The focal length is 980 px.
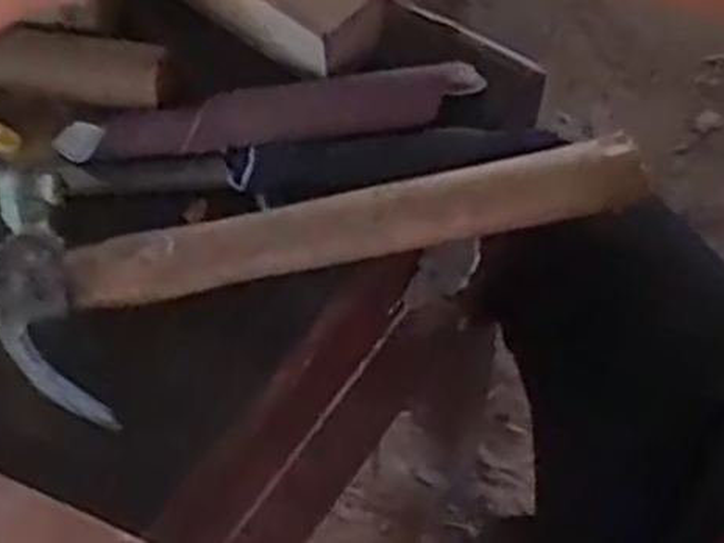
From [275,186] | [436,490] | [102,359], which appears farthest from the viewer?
[436,490]

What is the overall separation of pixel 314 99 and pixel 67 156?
117mm

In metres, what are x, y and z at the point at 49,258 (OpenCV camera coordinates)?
(-0.128, -0.005, 0.399)

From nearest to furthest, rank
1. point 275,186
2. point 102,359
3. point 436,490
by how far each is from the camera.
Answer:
point 102,359, point 275,186, point 436,490

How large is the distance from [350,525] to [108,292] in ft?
2.43

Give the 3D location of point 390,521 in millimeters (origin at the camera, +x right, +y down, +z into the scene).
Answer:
(32, 278, 1084)

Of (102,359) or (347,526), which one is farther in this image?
(347,526)

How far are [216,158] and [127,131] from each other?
0.142 ft

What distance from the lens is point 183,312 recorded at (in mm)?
400

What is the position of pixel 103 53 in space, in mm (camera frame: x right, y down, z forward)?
(-117, -99, 443)

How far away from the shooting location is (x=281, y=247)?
40.8 centimetres

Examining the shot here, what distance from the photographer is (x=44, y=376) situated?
380mm

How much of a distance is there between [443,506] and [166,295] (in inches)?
29.41

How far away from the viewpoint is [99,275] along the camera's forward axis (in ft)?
1.31

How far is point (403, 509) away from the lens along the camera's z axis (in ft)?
3.55

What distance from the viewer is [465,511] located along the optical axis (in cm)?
108.5

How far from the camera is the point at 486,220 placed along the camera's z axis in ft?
1.38

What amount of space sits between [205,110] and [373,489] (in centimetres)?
71.4

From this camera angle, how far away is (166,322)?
0.40m

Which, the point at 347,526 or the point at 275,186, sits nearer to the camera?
the point at 275,186

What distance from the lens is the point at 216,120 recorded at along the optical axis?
0.44m

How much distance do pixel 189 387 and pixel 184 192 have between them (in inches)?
3.55

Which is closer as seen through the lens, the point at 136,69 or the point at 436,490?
the point at 136,69
